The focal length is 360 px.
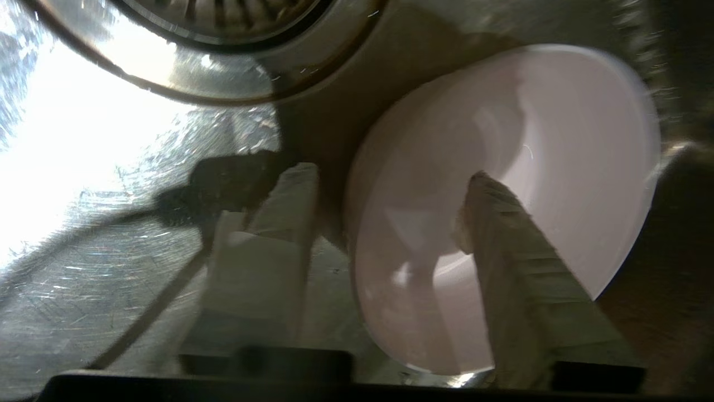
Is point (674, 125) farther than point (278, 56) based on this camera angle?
Yes

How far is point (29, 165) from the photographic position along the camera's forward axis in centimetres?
11.7

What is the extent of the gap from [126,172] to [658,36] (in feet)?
0.78

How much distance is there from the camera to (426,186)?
163mm

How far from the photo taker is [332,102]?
13.8 cm

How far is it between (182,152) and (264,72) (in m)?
0.04

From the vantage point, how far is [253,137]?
5.22 inches

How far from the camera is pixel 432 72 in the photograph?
5.72 inches

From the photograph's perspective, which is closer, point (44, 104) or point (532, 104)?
point (44, 104)

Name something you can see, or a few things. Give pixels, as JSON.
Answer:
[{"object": "pale pink bowl", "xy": [558, 139]}]

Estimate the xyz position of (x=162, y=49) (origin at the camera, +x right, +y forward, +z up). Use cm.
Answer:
(-6.4, 11.5, 4.9)

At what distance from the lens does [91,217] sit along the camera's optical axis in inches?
4.80

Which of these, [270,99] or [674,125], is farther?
[674,125]

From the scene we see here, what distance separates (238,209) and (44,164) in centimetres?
6.3

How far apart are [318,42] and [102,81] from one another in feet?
0.23

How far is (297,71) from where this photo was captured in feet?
0.42

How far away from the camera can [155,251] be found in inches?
5.36

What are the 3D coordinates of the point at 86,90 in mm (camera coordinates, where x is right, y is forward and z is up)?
(-86, 112, 35)
